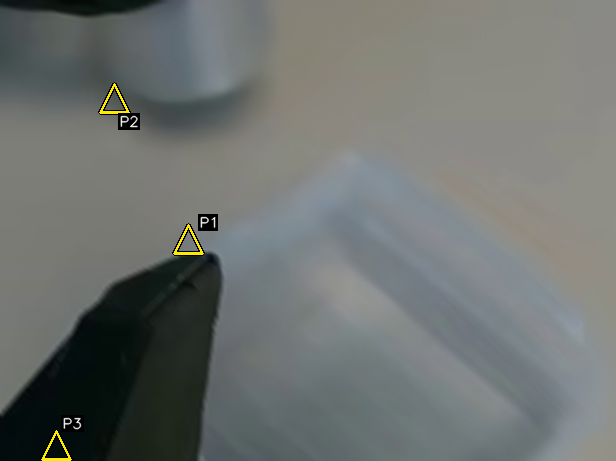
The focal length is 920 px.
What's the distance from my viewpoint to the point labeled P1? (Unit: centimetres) It's 32.8 centimetres away.
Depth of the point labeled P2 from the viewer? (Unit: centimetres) Close to 38.5 centimetres.
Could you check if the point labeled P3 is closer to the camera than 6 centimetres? No
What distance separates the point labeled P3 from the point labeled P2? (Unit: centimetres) roughly 31.4 centimetres
